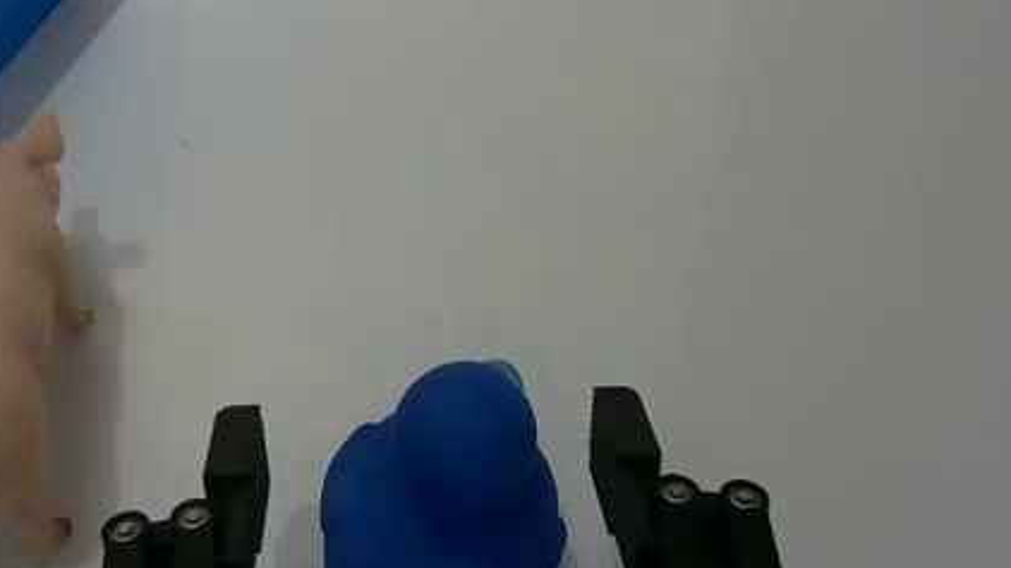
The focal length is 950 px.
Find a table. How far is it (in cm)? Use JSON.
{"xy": [789, 49], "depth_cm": 28.5}
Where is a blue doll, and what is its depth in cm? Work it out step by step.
Pixel: (446, 511)
Edge pixels: (318, 505), (557, 486)
Apparent span = sqrt((557 - 318)**2 + (505 - 486)**2) = 240 px
True span ~ 4.4 cm
Distance from the camera = focal length * true span / apparent span = 950 * 4.4 / 240 = 17.4 cm
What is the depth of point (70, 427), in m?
0.212
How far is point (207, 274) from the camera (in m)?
0.238
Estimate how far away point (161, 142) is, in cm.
26.9
